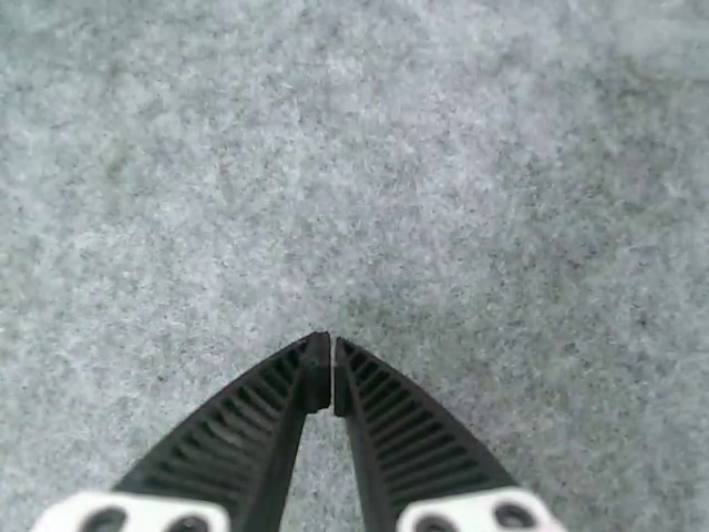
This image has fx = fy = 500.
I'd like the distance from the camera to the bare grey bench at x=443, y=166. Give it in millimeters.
Roughly 141 millimeters.

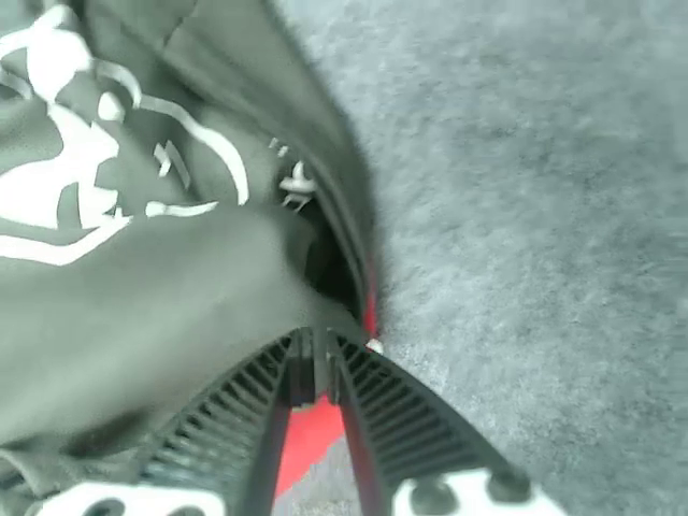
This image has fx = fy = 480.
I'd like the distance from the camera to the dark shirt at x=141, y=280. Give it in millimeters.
Roughly 173 millimeters.

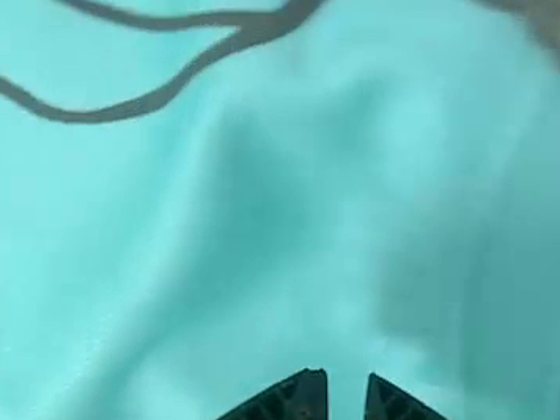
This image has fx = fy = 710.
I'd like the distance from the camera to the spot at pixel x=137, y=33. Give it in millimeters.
Roughly 143 millimeters.

